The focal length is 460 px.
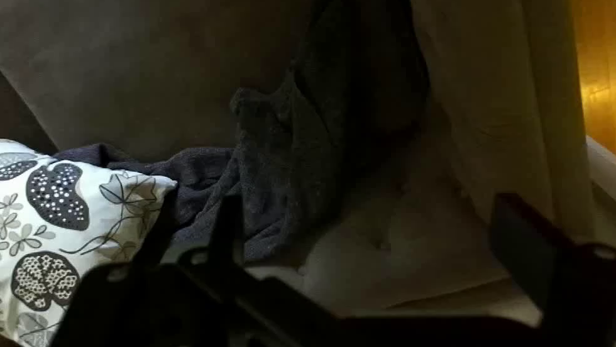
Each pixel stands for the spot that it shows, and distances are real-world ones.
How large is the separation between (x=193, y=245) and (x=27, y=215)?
293 mm

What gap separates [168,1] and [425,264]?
64.4 cm

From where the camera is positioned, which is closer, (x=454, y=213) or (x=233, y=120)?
(x=454, y=213)

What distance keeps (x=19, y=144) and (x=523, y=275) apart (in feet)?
3.400

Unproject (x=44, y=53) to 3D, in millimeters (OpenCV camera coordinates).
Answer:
(-506, -230, 852)

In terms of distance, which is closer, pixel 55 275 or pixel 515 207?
pixel 515 207

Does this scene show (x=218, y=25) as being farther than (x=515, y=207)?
Yes

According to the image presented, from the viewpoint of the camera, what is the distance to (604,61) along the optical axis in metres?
1.359

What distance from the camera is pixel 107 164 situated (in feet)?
3.086

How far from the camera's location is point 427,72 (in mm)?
872

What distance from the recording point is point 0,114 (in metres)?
0.917

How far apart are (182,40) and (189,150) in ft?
0.728

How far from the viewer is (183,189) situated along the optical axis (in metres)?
0.921

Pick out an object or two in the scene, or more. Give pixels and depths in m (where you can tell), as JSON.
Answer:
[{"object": "armrest", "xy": [481, 65]}, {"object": "sofa", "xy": [129, 33], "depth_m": 0.830}, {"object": "pillow", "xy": [51, 227], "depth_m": 0.776}, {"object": "cloth", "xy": [281, 165], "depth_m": 0.893}]

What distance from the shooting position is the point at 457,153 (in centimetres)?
81.4

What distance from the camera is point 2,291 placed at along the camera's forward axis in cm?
74.8

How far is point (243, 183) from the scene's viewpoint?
35.74 inches

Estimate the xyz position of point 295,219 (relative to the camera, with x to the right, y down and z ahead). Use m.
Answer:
(-0.025, 0.085, 0.865)
